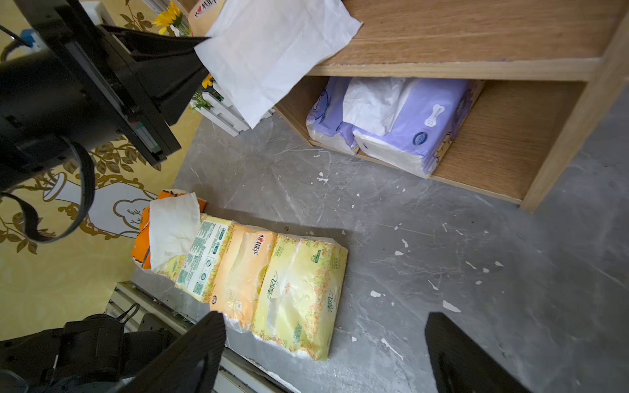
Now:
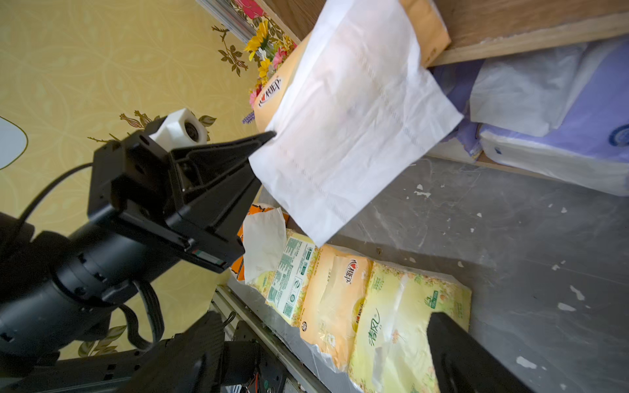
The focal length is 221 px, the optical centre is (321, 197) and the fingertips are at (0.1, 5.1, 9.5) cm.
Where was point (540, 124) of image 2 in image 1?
[380, 127]
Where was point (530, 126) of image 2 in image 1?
[375, 128]
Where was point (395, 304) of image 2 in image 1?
[290, 264]
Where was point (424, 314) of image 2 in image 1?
[310, 268]
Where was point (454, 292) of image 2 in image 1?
[331, 250]
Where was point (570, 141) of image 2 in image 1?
[395, 141]
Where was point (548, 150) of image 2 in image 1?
[385, 145]
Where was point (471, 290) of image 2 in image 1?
[348, 249]
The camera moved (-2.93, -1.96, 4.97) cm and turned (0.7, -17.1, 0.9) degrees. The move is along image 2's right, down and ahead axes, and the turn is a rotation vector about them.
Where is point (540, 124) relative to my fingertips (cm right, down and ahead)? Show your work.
Match in image 1: (380, 127)
Lens distortion: small
Corrected for the turn = (380, 127) rotated by (-0.7, 17.1, -0.9) degrees = (458, 119)
Parallax in x = 458 - 540 = -82 px
Pixels from centre = 458 - 321 = 137 px
Depth = (focal length × move right - pixels from centre × move ahead) / parallax = (221 × (-2.93) - 137 × 4.97) / (-82) = (-647.53 - 680.89) / (-82) = -1328.42 / (-82) = 16.2 cm
Right of the camera ≈ 16.1 cm
Down from the camera ≈ -5.0 cm
Offset = (right, down, depth) - fingertips = (16.1, -5.0, 16.2) - (0.1, 5.1, 9.5) = (16.0, -10.1, 6.7) cm
Between the fingers? no
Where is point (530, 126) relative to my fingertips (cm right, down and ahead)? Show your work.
Match in image 1: (375, 128)
Lens distortion: small
Corrected for the turn = (375, 128) rotated by (-0.7, 17.1, -0.9) degrees = (451, 121)
Parallax in x = 451 - 530 = -79 px
Pixels from centre = 451 - 321 = 130 px
Depth = (focal length × move right - pixels from centre × move ahead) / parallax = (221 × (-2.93) - 130 × 4.97) / (-79) = (-647.53 - 646.1) / (-79) = -1293.63 / (-79) = 16.4 cm
Right of the camera ≈ 15.5 cm
Down from the camera ≈ -4.9 cm
Offset = (right, down, depth) - fingertips = (15.5, -4.9, 16.4) - (0.1, 5.1, 9.5) = (15.4, -10.0, 6.9) cm
Between the fingers? no
